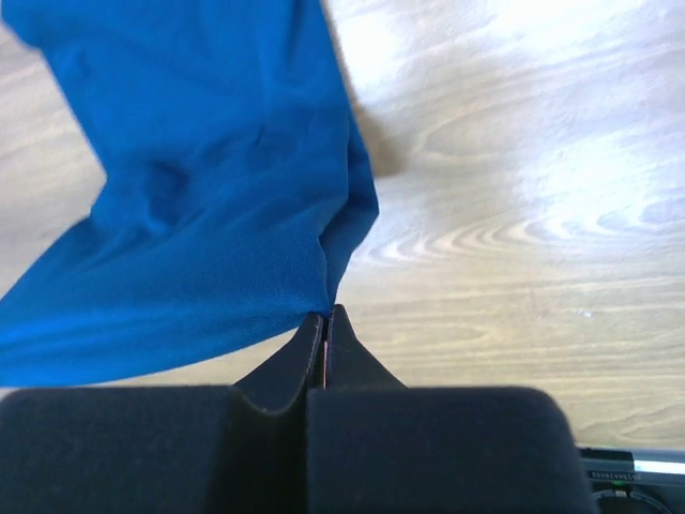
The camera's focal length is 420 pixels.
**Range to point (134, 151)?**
320 millimetres

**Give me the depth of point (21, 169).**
376 millimetres

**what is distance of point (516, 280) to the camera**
289 millimetres

